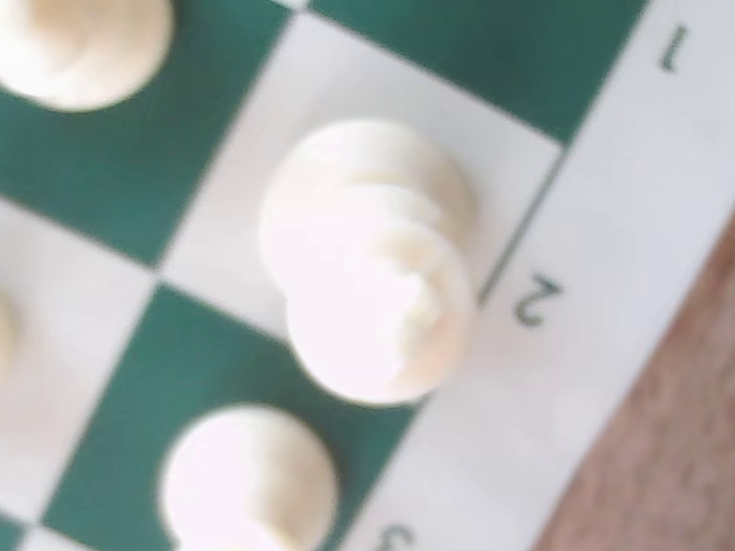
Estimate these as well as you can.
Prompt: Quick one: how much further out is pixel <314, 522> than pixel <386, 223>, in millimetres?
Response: approximately 43 mm

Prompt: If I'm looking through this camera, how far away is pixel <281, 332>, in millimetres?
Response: approximately 159 mm

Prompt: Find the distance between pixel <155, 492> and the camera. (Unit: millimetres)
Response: approximately 162 mm

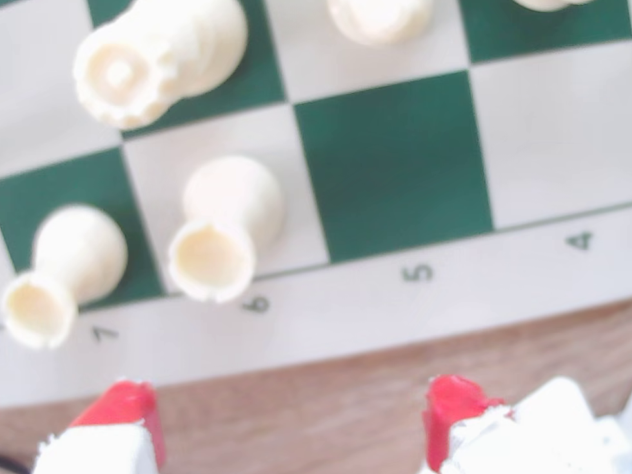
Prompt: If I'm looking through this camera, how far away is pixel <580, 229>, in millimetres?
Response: approximately 167 mm

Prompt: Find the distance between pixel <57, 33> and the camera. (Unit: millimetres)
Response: approximately 154 mm

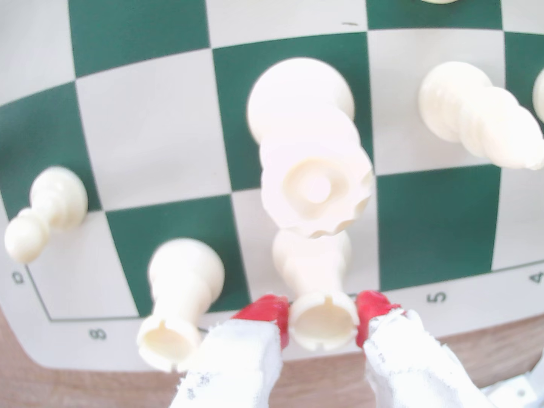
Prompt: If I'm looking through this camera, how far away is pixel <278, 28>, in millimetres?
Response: approximately 101 mm

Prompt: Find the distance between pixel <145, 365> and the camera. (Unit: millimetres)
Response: approximately 145 mm

